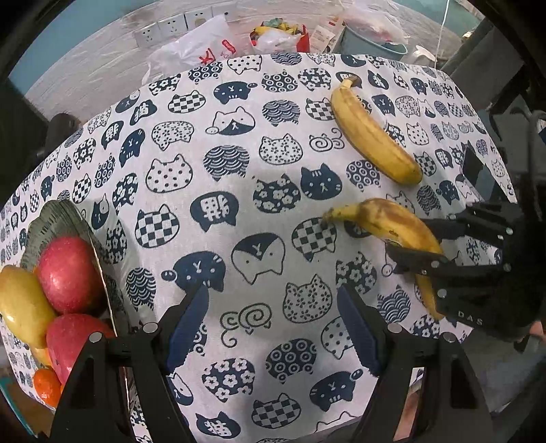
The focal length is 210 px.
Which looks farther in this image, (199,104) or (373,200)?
(199,104)

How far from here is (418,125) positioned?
0.215 meters

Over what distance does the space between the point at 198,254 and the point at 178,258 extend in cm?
1.6

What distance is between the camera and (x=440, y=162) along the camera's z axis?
0.209 m

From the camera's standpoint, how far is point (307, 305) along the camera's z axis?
158 millimetres

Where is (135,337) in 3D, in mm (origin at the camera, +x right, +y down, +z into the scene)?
(-56, 44, 65)

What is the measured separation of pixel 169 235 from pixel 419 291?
23.2cm

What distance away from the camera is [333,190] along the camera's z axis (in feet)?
0.612

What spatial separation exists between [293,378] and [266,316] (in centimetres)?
5.9

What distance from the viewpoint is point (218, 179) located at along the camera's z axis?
0.171 meters

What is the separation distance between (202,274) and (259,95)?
0.190m

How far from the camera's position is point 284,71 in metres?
0.197

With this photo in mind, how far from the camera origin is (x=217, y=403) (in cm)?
11.9

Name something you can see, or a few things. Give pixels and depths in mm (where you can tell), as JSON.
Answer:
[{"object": "plate", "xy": [58, 210]}, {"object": "orange", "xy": [46, 386]}, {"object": "cat-print tablecloth", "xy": [239, 204], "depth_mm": 170}, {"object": "yellow fruit", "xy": [20, 303]}, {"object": "bucket", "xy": [372, 43]}]

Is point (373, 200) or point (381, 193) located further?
point (381, 193)

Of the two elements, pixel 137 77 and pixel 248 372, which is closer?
pixel 248 372

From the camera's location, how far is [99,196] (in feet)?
0.544

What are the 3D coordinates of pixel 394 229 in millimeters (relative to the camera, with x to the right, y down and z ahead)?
(101, 0, 151)
